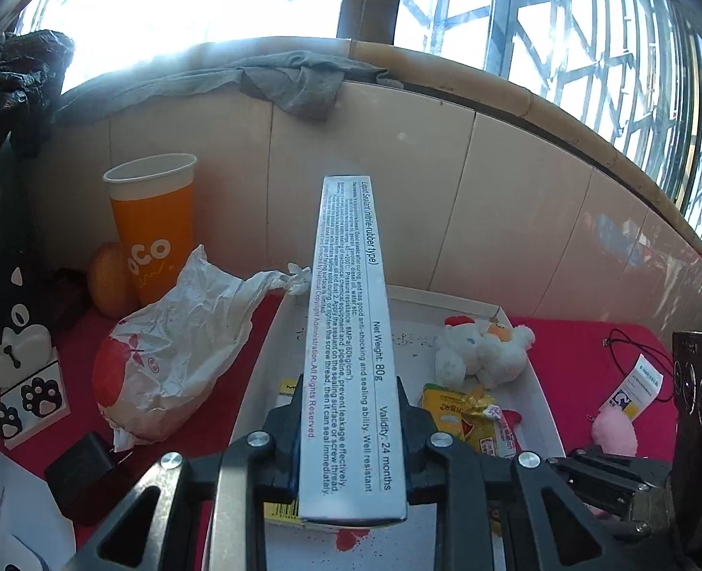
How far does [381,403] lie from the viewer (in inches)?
3.16

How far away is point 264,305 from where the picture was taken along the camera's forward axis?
331mm

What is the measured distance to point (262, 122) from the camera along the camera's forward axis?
243 millimetres

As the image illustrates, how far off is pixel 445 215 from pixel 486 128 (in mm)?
110

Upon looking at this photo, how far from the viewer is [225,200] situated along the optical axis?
0.282 meters

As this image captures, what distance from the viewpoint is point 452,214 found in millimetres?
308

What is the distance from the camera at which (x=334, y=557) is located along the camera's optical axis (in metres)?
0.129

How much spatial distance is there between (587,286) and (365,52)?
47.0 centimetres

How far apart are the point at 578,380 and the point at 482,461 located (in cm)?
35.2

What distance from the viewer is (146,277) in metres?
0.219

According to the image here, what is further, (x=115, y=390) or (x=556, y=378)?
(x=556, y=378)

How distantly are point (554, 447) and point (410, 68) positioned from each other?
15.15 inches

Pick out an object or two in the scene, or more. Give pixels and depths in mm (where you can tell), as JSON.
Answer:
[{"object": "long grey sealant box", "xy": [347, 345], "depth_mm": 94}, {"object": "crumpled bag", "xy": [179, 345], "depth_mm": 153}, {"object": "orange paper cup", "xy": [154, 220], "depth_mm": 194}, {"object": "black charger", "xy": [84, 470]}, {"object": "white tray", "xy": [531, 381], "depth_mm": 240}]

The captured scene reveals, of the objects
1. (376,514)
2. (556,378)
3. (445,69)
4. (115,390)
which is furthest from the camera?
(556,378)

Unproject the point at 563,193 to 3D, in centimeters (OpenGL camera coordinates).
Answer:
(27.1, 12.3, -29.3)

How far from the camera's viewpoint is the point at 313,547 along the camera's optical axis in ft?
0.439

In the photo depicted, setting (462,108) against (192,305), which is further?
(462,108)

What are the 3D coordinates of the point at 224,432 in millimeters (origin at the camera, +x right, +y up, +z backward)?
(-99, -113, -195)
